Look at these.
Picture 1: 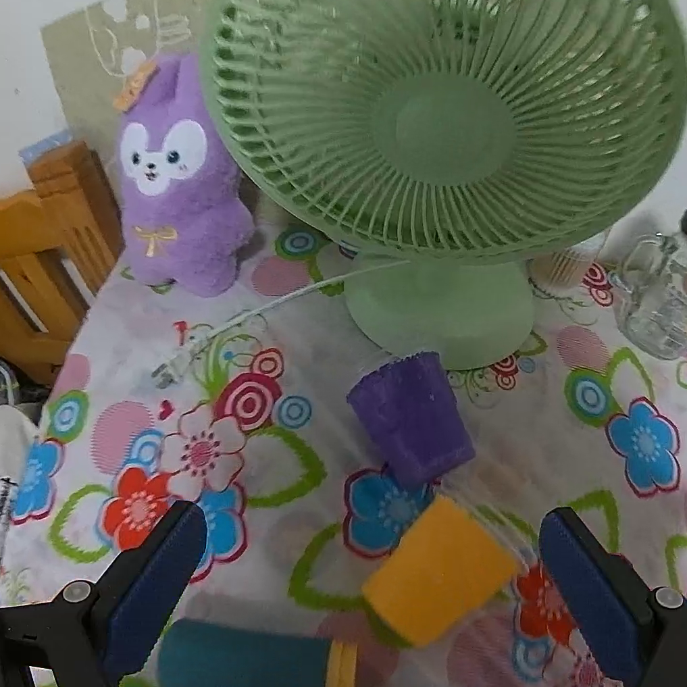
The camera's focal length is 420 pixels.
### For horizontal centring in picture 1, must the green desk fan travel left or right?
left

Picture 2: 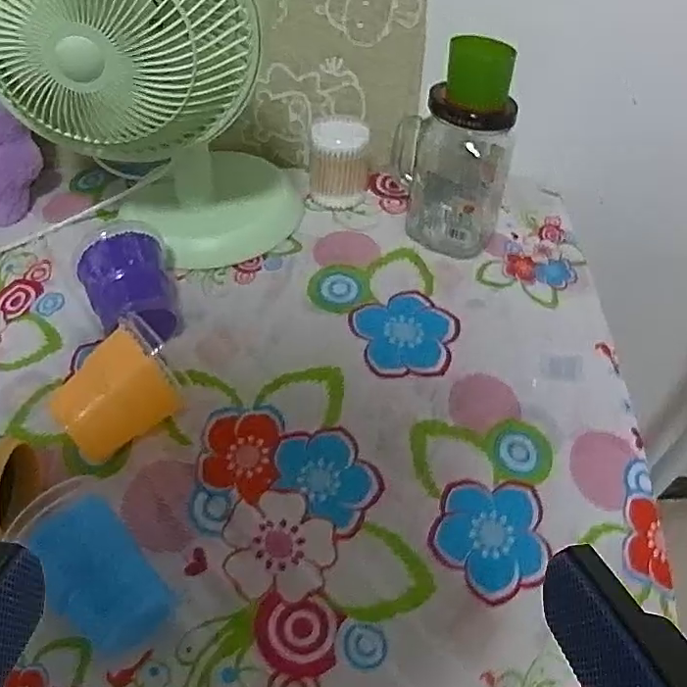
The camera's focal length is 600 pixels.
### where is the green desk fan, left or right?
left

